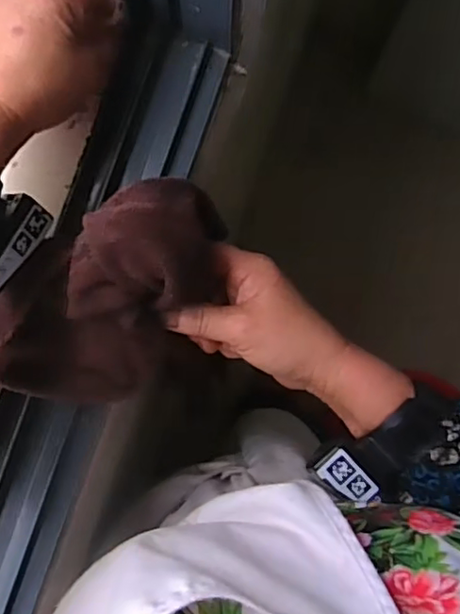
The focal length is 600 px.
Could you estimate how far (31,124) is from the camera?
14.64 inches

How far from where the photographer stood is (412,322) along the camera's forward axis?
5.428 ft

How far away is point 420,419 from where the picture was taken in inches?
15.41

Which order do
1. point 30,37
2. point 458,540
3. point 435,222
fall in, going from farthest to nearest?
point 435,222 > point 30,37 > point 458,540

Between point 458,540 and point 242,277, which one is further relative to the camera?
point 242,277

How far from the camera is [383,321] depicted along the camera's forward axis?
1.690 meters

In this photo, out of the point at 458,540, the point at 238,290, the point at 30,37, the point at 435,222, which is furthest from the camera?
the point at 435,222

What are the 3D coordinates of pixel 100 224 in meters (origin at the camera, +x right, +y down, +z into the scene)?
(-0.075, -0.048, 0.354)

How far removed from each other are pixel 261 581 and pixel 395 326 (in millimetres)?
1490

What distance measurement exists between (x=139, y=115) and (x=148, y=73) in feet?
0.094

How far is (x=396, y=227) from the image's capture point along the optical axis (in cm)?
162.9

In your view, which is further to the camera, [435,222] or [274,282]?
[435,222]

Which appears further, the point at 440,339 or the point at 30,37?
the point at 440,339

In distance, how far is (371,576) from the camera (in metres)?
0.255

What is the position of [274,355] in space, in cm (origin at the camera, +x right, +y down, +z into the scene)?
(3.0, 3.2, 39.5)

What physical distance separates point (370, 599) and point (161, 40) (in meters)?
0.369

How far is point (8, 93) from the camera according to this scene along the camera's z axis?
14.03 inches

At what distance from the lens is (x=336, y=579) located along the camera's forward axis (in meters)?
0.265

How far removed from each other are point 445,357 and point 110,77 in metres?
1.375

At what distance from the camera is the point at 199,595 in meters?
0.216

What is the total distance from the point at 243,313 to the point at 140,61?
0.617 feet

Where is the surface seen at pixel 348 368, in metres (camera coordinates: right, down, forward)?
(0.078, 0.041, 0.393)

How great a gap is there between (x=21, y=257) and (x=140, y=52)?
16.2cm
